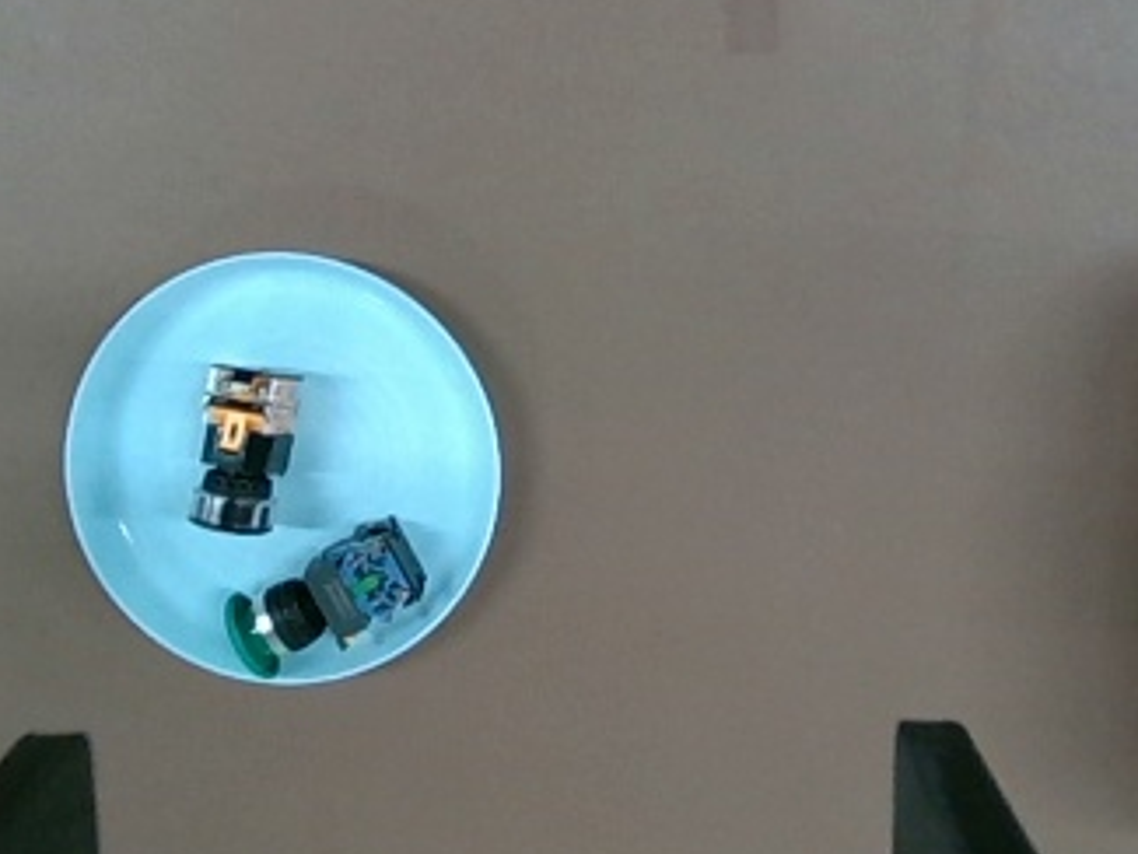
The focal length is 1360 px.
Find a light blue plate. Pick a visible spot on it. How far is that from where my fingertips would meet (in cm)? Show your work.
Where the fingertips would meet: at (503, 758), depth ≈ 16.4 cm
Light blue plate: at (393, 414), depth ≈ 58.0 cm
Forward = object depth - fingertip depth = 58.0 - 16.4 = 41.6 cm
Right of the fingertips ≈ -7.3 cm
Down from the fingertips ≈ 1.0 cm
Straight-line distance = sqrt(forward^2 + right^2 + down^2) = sqrt(41.6^2 + (-7.3)^2 + 1.0^2) = 42.2 cm
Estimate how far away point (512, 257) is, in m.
0.57
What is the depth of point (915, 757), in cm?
14.2
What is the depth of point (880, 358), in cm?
57.2
